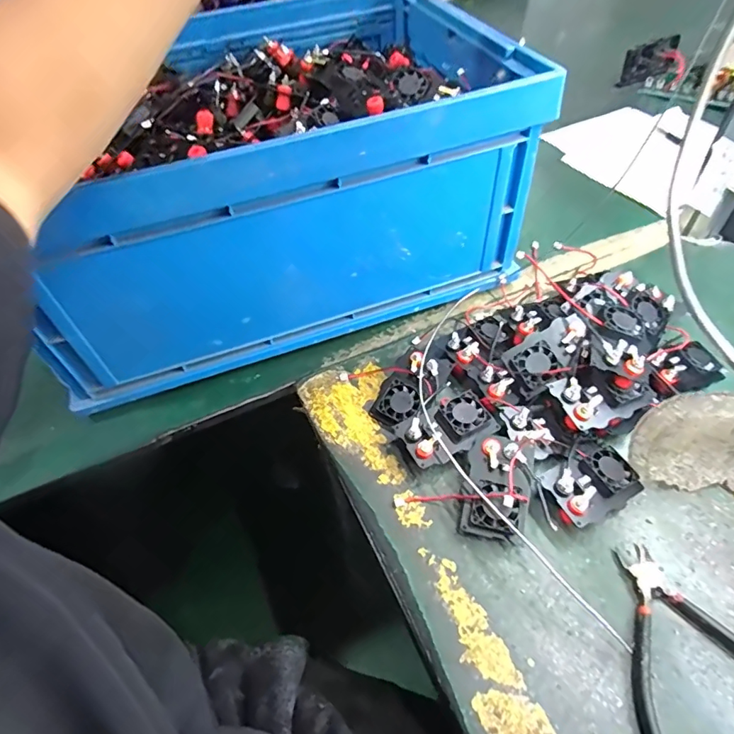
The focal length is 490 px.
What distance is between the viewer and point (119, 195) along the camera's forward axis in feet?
1.210

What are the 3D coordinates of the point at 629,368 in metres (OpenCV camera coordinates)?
(0.242, 0.002, 0.452)

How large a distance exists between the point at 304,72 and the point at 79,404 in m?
0.458

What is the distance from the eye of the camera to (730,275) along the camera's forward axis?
24.10 inches

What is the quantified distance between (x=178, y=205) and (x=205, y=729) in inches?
15.86

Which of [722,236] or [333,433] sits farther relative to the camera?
[722,236]

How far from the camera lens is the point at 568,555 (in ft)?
1.393

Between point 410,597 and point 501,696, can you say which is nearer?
point 501,696

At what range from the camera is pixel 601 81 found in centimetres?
170.6

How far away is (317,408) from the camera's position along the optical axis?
52.6 cm

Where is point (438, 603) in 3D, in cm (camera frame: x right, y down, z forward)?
(5.9, 19.5, 40.7)

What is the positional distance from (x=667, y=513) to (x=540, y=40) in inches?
64.15

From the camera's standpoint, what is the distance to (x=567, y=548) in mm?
429

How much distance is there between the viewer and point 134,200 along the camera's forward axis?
0.377 meters

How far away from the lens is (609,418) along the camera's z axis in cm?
46.2

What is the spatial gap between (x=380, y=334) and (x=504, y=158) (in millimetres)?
232

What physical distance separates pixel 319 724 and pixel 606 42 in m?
2.060

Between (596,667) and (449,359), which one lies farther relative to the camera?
(449,359)

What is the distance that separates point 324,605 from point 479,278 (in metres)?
0.695

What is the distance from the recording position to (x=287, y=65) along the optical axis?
1.917ft

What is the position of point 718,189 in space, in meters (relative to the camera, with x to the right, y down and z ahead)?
(0.435, -0.219, 0.605)

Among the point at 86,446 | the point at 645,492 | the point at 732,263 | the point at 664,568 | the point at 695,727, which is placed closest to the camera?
the point at 695,727

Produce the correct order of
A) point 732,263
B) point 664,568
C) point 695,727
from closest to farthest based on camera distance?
point 695,727
point 664,568
point 732,263
